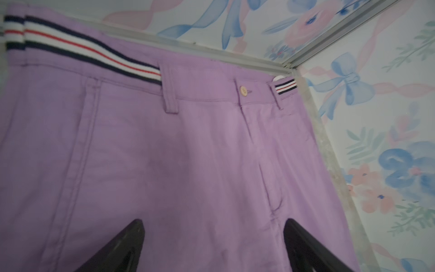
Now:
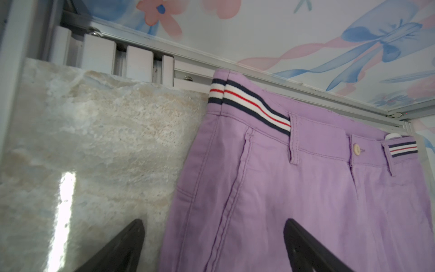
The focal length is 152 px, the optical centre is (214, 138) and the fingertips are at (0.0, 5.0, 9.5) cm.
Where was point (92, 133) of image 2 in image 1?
out of view
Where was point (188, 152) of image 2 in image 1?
out of view
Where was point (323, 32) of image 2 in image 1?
out of view
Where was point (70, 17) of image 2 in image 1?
out of view
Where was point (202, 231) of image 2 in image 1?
[23, 216]
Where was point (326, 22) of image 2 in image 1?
out of view
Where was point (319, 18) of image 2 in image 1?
out of view
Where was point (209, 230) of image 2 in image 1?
[37, 211]
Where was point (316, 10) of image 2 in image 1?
out of view
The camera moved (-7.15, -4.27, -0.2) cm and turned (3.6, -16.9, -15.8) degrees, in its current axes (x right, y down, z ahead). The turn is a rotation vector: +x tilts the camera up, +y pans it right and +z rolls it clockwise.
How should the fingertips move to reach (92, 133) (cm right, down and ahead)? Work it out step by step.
Same point in image 1: out of view, so can't triangulate
Depth ≈ 9.3 cm
Right of the camera = (x - centre x) × depth / focal length = (92 - 214) × 9.3 / 152 = -7.5 cm
Down from the camera = (y - centre y) × depth / focal length = (133 - 138) × 9.3 / 152 = -0.3 cm
Offset = (right, down, depth) - fingertips = (-7.5, -0.3, 9.3) - (0.0, 5.0, 9.5) = (-7.5, -5.3, -0.2) cm
Between the fingers? no
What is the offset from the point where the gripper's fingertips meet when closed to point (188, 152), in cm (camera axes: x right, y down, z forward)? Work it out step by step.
Same point in image 1: out of view, so can't triangulate
Depth ≈ 12.0 cm
Right of the camera = (x - centre x) × depth / focal length = (188 - 214) × 12.0 / 152 = -2.1 cm
Down from the camera = (y - centre y) × depth / focal length = (152 - 138) × 12.0 / 152 = 1.1 cm
Offset = (right, down, depth) - fingertips = (-2.1, 1.1, 12.0) - (0.0, 5.0, 9.5) = (-2.1, -3.9, 2.5) cm
Between the fingers? no
